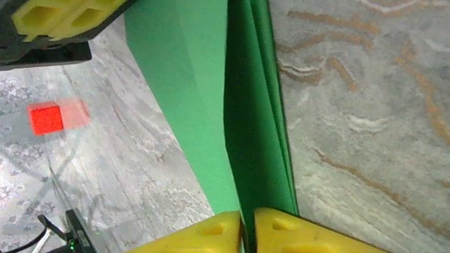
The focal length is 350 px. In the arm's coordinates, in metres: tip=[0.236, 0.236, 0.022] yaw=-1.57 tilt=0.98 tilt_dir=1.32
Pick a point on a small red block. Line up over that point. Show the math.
Small red block: pixel (45, 117)
Going straight down, the gripper lands at: (248, 226)
Offset right in the image: about -0.382 m
Offset up in the image: about -0.061 m, after correcting for the viewing angle (in raw pixels, the point is above the landing spot)
Image right, in the arm's axes = (cos(yaw), sin(yaw)) = (cos(-1.57), sin(-1.57)) = (0.001, -1.000)
Image up, in the arm's axes = (-sin(yaw), cos(yaw)) = (1.000, 0.001)
Move = offset right * image right + offset up * image up = -0.382 * (0.001, -1.000) + (-0.061) * (1.000, 0.001) = (-0.061, 0.382) m
Goal = tip + move = (0.236, 0.236) + (-0.061, 0.382) = (0.175, 0.618) m
Length of the move = sqrt((-0.061)^2 + 0.382^2) = 0.387 m
Already lined up (within 0.02 m)? 0.387 >= 0.02, so no
